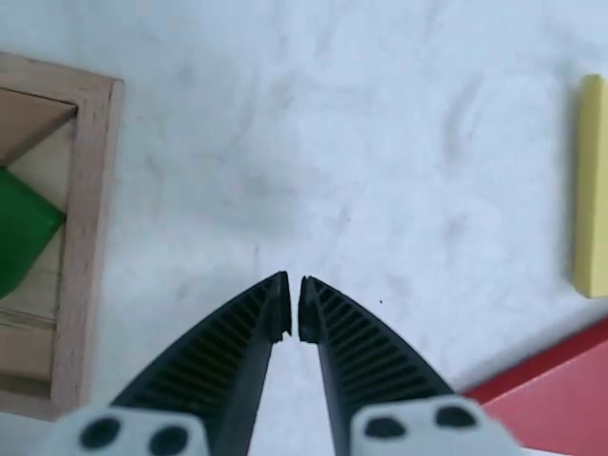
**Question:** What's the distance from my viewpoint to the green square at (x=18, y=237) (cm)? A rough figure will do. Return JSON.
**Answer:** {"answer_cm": 14}

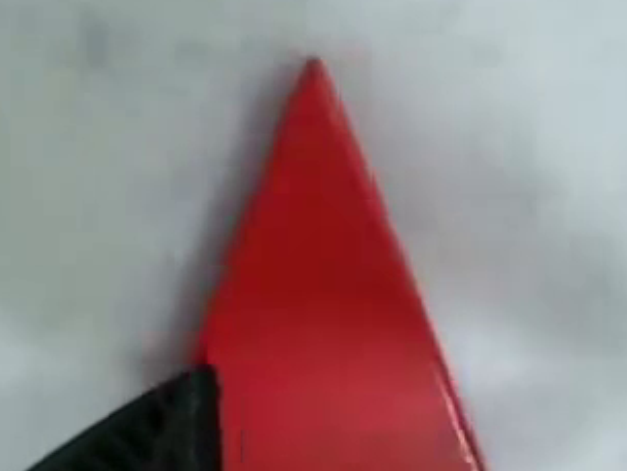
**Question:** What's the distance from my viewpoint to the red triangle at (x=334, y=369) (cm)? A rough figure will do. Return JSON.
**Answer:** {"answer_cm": 12}

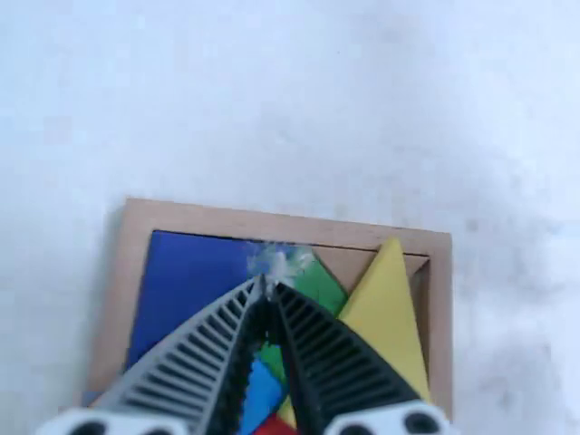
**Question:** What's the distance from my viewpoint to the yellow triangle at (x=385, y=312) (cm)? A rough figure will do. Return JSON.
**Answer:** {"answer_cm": 13}

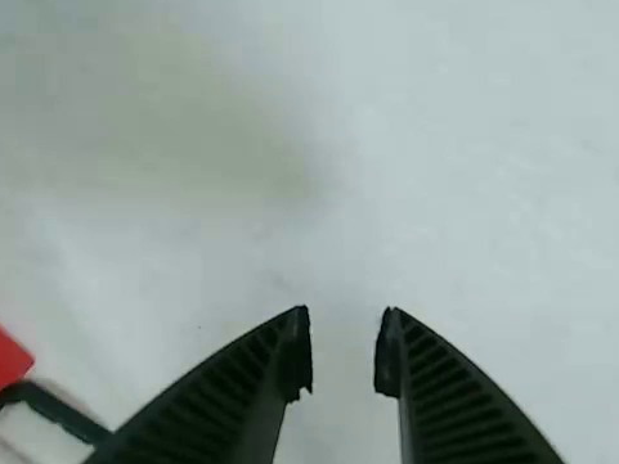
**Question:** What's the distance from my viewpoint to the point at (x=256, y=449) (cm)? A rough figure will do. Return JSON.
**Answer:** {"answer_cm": 10}

